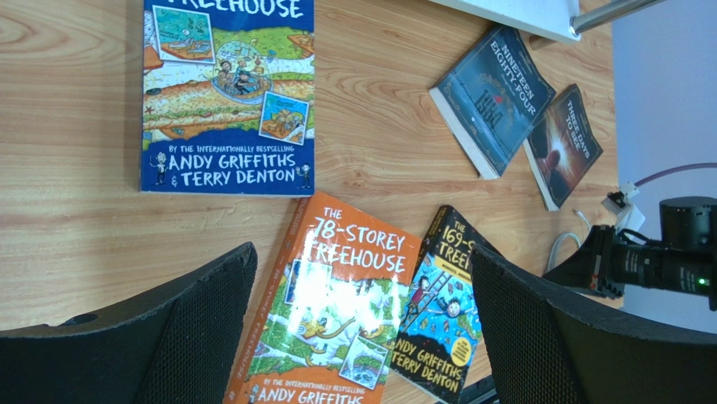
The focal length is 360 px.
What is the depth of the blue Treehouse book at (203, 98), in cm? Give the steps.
Physical size ≈ 13.0 cm
Endpoints: (143, 98), (313, 98)
Size in pixels = 313 − 143 = 170 px
Distance from the camera = focal length × physical size ÷ size in pixels = 360 × 13.0 ÷ 170 = 27.5 cm
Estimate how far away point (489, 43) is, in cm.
49.8
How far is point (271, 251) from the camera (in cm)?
32.8
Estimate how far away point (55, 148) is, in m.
0.24
